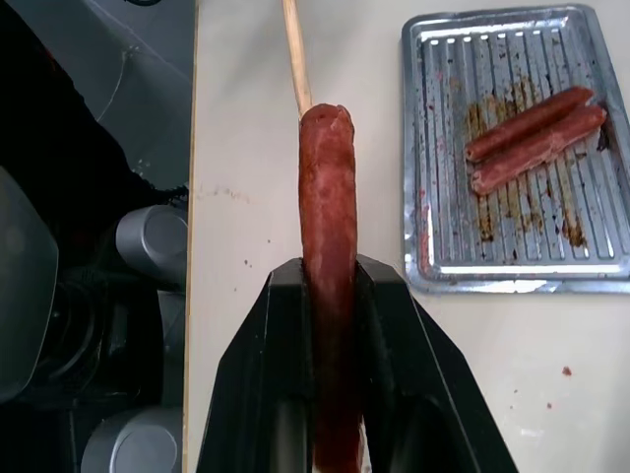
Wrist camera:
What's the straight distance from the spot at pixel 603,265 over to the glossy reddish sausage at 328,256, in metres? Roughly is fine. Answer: Estimated: 0.21 m.
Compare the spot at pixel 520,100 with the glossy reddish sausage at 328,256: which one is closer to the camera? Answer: Looks like the glossy reddish sausage at 328,256.
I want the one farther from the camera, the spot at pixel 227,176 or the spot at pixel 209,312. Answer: The more distant is the spot at pixel 227,176.
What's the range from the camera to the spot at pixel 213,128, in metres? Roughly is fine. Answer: It's about 0.34 m away.
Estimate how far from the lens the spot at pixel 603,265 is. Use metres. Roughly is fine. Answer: About 0.22 m.
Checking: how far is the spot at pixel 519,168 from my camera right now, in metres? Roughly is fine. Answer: 0.24 m from the camera.
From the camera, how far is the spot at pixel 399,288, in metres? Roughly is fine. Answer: It's roughly 0.08 m from the lens.
